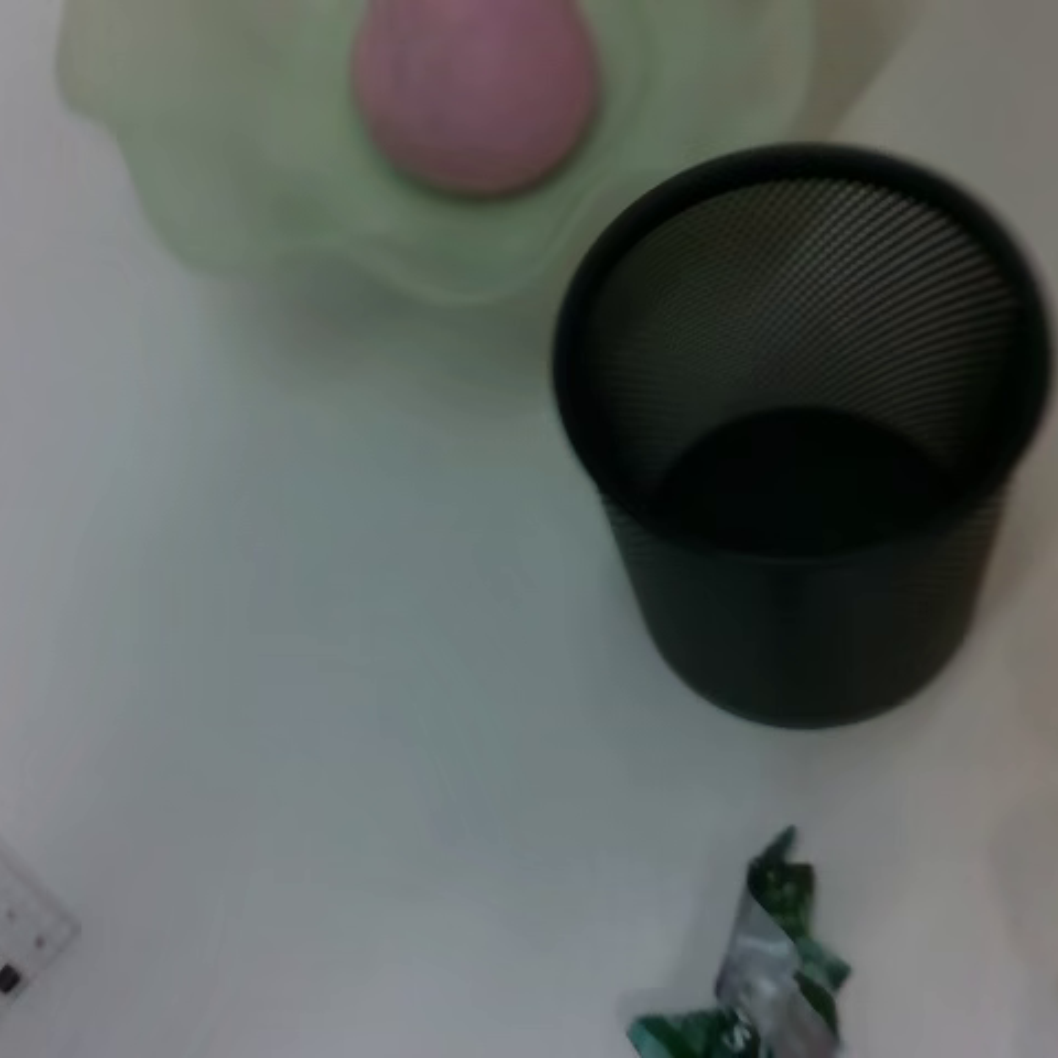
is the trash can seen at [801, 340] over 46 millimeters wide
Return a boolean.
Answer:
true
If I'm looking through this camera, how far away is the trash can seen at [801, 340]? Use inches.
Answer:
about 11.6 inches
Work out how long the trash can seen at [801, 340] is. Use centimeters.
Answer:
about 11.9 centimeters
